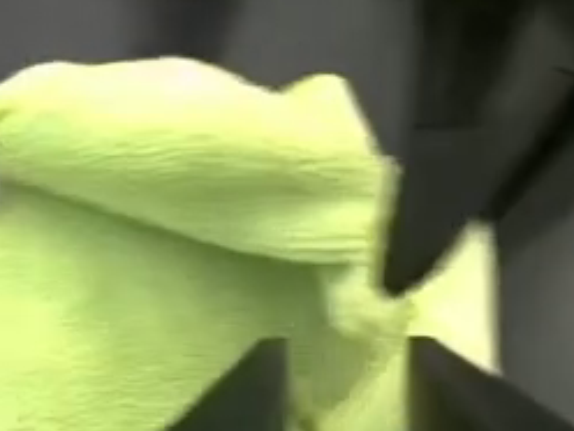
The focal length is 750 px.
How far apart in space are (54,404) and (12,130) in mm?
73

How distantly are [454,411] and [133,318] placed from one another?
14.7 cm

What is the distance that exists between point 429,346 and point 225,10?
0.280 metres

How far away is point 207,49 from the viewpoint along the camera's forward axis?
1.070ft

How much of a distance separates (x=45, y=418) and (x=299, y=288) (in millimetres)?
86

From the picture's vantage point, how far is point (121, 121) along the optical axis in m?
0.195

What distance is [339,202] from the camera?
0.195 meters

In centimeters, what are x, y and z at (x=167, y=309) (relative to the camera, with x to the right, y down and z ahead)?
(-3.5, 2.8, 22.1)

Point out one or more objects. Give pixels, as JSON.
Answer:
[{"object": "green towel", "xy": [332, 323]}]

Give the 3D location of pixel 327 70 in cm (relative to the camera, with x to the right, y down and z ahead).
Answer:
(1.8, -6.6, 34.9)

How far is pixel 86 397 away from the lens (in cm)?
19.6

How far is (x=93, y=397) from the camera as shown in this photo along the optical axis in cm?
19.7

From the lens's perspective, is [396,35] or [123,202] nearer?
[123,202]

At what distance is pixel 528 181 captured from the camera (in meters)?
0.150

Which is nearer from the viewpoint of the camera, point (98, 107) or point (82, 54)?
point (98, 107)

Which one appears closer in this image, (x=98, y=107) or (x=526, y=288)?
(x=98, y=107)

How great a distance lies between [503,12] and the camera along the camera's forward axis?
0.142 m

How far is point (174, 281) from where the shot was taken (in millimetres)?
227
